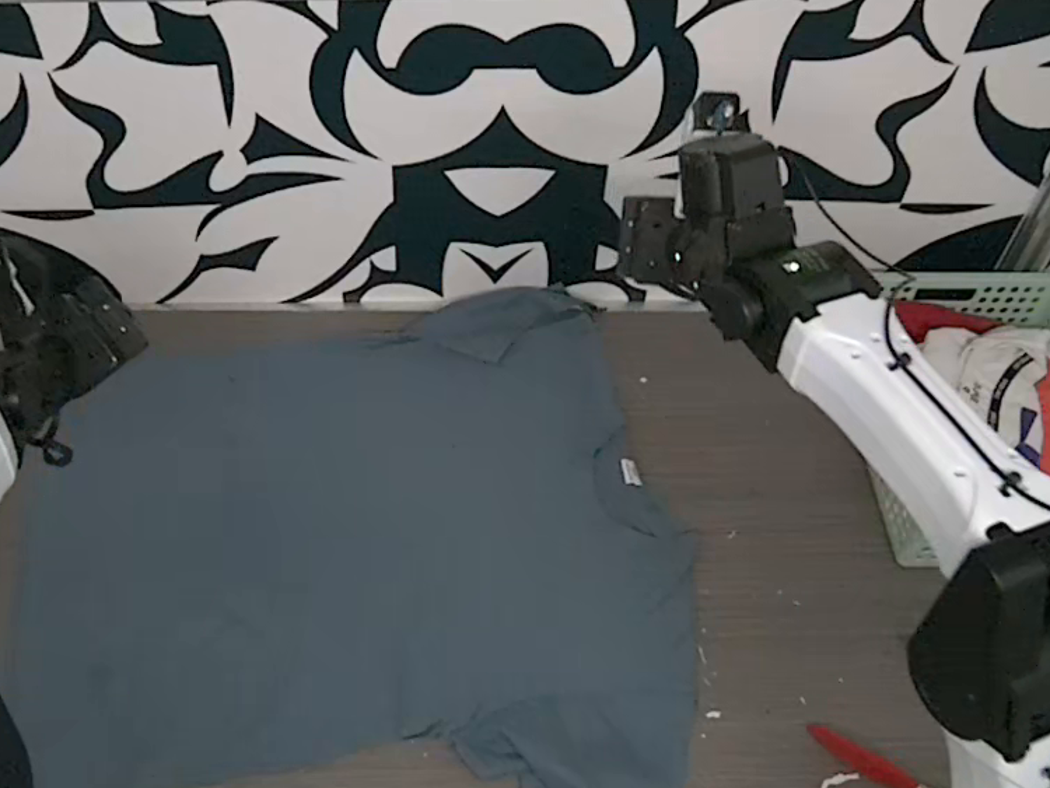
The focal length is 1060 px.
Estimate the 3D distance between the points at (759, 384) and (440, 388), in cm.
35.4
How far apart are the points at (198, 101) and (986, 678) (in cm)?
87.9
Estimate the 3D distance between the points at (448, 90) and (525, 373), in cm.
31.1
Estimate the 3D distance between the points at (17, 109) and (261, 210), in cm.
26.2
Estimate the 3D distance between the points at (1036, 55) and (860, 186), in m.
0.208
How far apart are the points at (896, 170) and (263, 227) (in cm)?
69.5
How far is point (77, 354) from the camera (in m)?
0.807
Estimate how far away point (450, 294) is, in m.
1.255
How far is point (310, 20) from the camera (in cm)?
101.0
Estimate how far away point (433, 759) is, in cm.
89.8
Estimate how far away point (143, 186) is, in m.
1.152
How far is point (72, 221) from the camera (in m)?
1.177
